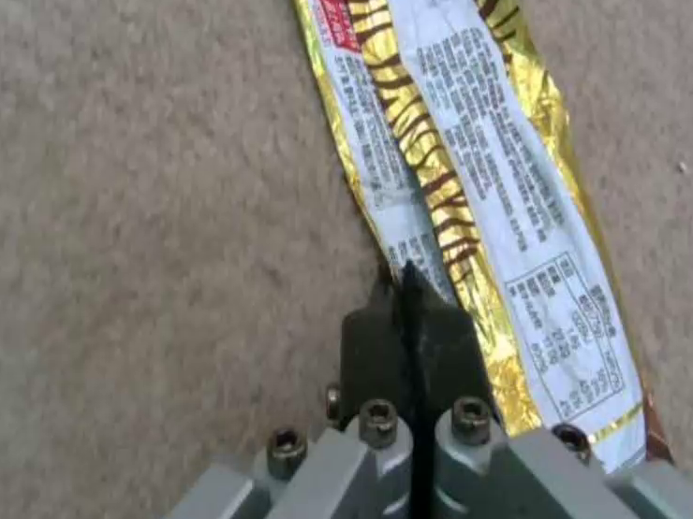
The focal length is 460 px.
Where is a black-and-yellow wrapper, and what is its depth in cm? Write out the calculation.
Pixel: (470, 99)
Edge pixels: (433, 231), (575, 163)
Apparent span = √((575 - 433)² + (231 - 163)²) = 157 px
Real span ≈ 4.8 cm
Distance = focal length × real span / apparent span = 460 × 4.8 / 157 = 14.1 cm
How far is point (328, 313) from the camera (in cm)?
12.3
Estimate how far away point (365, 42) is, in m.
0.14
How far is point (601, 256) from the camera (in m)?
0.14
